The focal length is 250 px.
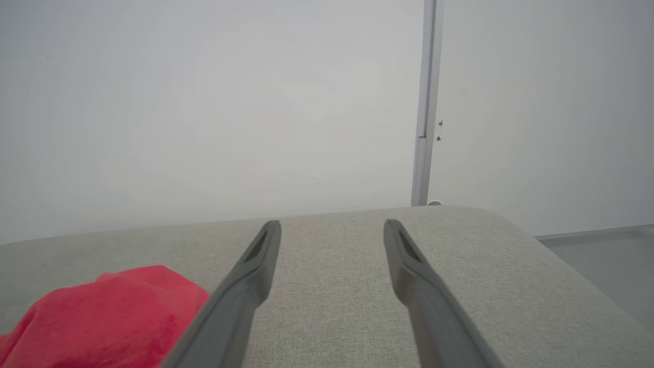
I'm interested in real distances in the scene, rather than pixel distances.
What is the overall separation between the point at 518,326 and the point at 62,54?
0.870 metres

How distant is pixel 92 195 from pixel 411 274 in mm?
797

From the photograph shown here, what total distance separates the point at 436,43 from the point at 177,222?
2.503 feet

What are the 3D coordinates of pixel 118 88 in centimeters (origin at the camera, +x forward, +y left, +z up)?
(51.9, 43.7, 19.9)

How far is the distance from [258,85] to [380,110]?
0.275m

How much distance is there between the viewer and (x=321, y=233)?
0.412m

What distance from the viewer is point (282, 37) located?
51.4 cm

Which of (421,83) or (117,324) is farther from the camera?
(421,83)

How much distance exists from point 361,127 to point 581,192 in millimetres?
746

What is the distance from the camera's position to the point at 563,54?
0.604 m

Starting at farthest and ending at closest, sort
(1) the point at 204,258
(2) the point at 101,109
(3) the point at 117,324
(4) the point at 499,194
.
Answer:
1. (4) the point at 499,194
2. (2) the point at 101,109
3. (1) the point at 204,258
4. (3) the point at 117,324

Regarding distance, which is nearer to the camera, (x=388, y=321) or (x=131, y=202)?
(x=388, y=321)

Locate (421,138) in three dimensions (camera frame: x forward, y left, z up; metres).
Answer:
(0.671, -0.252, 0.118)

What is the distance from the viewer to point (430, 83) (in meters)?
0.596

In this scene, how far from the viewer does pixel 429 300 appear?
0.228ft

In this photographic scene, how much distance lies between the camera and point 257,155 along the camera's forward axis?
599mm

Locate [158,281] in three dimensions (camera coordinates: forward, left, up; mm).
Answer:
(258, 174, -102)

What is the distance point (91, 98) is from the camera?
52.2 cm

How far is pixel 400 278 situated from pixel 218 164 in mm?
592

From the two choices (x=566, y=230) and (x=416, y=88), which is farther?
(x=566, y=230)

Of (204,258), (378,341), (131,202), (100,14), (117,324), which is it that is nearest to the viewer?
(117,324)

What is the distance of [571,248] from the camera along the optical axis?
2.820 ft

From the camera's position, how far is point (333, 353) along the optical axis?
9.08 inches
